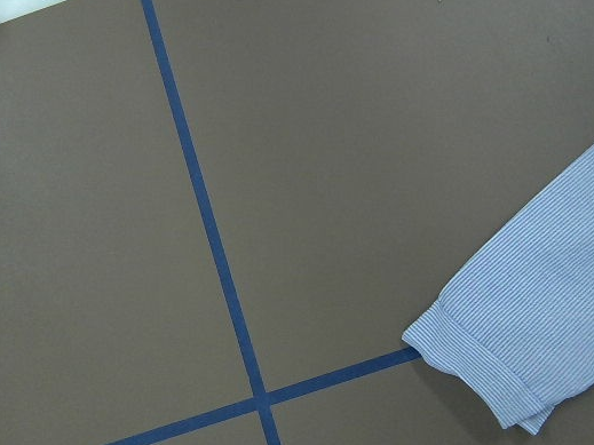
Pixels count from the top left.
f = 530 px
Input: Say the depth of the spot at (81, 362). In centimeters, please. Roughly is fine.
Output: 43 centimetres
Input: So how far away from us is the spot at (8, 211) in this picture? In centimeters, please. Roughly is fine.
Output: 46 centimetres
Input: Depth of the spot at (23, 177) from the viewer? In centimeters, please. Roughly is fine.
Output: 47 centimetres
